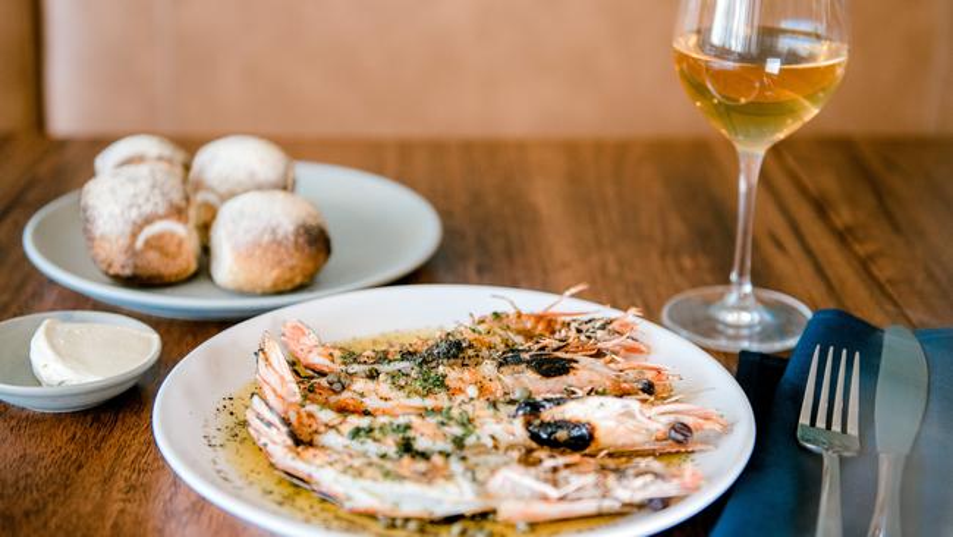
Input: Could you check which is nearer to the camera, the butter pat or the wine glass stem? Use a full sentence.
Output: Comparing how far the butter pat and the wine glass stem are from the camera, the nearer is the butter pat.
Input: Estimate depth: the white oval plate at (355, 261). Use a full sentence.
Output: From the viewpoint of this photo, the white oval plate at (355, 261) is 912 mm away.
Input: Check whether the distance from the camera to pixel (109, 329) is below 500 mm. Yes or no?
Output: No
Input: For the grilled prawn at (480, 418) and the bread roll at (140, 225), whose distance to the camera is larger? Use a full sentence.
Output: Comparing the grilled prawn at (480, 418) with the bread roll at (140, 225), the object at greater depth is the bread roll.
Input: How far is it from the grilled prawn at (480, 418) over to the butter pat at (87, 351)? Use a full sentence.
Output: The Euclidean distance from the grilled prawn at (480, 418) to the butter pat at (87, 351) measures 181 mm.
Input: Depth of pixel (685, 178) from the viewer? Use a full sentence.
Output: Relative to the camera, pixel (685, 178) sits at a depth of 1071 mm.
